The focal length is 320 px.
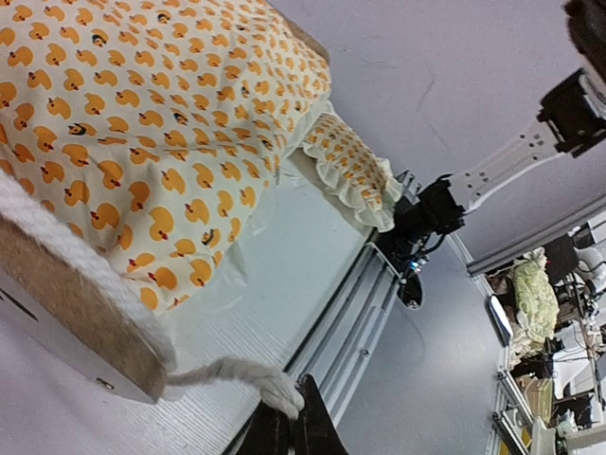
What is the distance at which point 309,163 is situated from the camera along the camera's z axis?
1.757 ft

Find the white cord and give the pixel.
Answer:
[270,384]

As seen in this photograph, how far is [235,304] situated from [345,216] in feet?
0.859

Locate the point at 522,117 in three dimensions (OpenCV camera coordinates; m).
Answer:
(0.475, -0.220, 0.538)

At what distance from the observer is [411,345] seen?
1.551 ft

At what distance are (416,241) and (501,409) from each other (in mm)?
495

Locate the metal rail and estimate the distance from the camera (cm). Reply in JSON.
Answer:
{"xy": [379, 284], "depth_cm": 49.2}

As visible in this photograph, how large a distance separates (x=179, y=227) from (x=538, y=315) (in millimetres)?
1513

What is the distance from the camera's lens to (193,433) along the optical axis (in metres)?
0.244

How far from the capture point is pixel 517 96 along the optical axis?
0.523 m

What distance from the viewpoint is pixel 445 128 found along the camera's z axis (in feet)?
2.099

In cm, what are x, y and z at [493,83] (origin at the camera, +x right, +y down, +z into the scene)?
(40.9, -28.5, 53.8)

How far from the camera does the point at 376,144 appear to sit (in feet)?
2.428

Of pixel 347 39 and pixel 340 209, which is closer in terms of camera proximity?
pixel 340 209

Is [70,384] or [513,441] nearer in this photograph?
[70,384]

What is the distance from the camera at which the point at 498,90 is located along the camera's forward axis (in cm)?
54.0

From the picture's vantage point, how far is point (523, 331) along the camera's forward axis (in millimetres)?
1087

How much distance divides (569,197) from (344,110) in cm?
57.6
